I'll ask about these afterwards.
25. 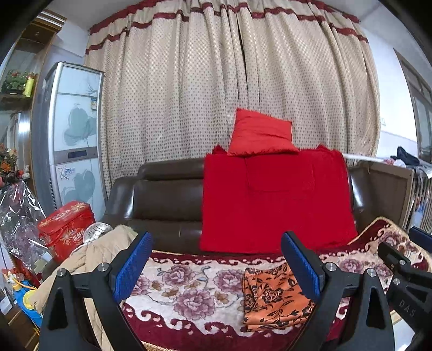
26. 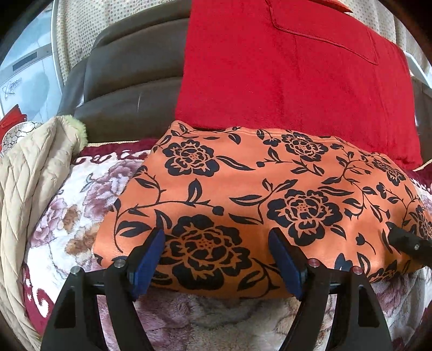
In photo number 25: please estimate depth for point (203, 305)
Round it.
42 cm.
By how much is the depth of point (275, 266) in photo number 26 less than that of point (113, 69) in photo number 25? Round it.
91 cm.
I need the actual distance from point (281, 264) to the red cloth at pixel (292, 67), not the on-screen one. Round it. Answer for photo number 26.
40 cm.
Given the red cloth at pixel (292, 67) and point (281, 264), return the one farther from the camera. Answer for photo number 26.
The red cloth at pixel (292, 67).
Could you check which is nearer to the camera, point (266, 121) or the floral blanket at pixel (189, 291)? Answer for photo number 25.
The floral blanket at pixel (189, 291).
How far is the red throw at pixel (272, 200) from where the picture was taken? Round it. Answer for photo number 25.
82 cm.
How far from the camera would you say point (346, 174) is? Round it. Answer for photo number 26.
16 cm.
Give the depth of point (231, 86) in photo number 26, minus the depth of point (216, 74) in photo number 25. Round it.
-67 cm.
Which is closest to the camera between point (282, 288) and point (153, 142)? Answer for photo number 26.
Point (282, 288).
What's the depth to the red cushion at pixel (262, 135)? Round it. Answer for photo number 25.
96 cm.
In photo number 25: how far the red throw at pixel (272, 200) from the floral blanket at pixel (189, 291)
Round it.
59 cm.
